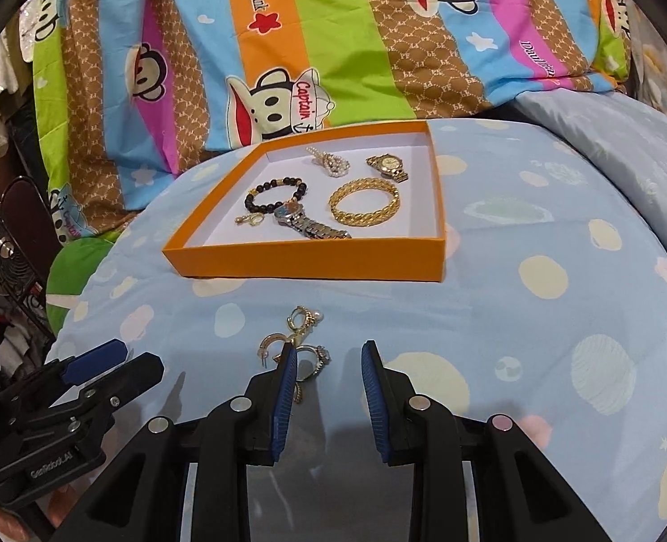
Between the spot at (172, 212) and the orange cardboard box seen at (305, 262), the distance is 10.7 in.
The depth of the orange cardboard box seen at (305, 262) is 6.4 in.
The spot at (265, 502) sits 3.5 in from the camera.
For the spot at (225, 188) versus the spot at (227, 352), the deeper object is the spot at (225, 188).
The spot at (321, 431) sits 4.3 in from the camera.
Looking through the camera, the spot at (243, 388) is about 5.2 in away.
Measured in 3D, the distance from the spot at (243, 388) to the spot at (225, 188) is 8.3 in.
